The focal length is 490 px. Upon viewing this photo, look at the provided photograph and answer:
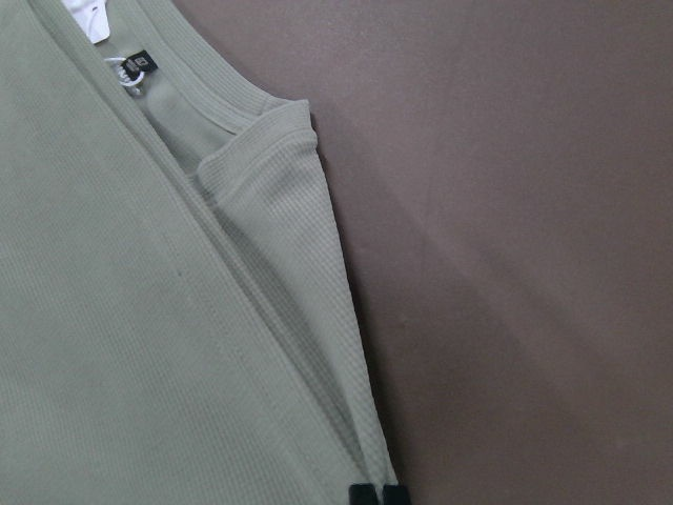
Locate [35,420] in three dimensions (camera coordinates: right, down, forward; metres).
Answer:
(-0.143, 0.081, 0.229)

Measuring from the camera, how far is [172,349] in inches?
8.46

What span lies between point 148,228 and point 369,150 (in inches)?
4.30

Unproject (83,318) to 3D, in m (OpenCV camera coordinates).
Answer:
(-0.122, 0.032, 0.233)

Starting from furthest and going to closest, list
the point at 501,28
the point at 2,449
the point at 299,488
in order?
the point at 2,449, the point at 501,28, the point at 299,488

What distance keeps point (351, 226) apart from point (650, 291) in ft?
0.387

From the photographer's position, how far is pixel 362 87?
0.219 metres

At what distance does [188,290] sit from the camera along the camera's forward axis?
21.6 cm

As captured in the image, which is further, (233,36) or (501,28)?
(233,36)

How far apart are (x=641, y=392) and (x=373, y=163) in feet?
0.449

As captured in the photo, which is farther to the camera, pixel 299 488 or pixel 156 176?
pixel 156 176

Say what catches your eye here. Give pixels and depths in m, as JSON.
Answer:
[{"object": "small black label", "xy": [136, 66], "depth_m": 0.247}]

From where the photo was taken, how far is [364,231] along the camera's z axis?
0.210 m

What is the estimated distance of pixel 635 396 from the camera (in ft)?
0.585

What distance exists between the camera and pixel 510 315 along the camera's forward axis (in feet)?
0.629

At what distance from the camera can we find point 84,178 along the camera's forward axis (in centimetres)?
23.9

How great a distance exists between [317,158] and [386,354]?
0.091 meters

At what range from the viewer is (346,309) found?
0.189 m
